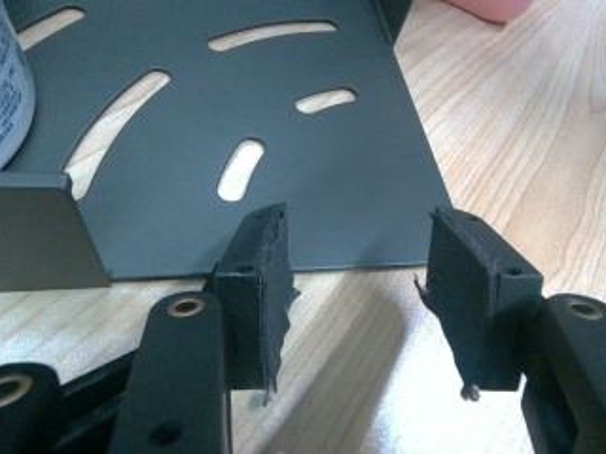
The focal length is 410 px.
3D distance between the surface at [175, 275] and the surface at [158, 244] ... 10 mm
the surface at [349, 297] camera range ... 110 mm
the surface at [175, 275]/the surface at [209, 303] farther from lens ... the surface at [175, 275]
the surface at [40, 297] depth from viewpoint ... 95 mm
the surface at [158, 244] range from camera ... 106 mm
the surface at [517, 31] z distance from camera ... 208 mm
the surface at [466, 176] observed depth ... 144 mm
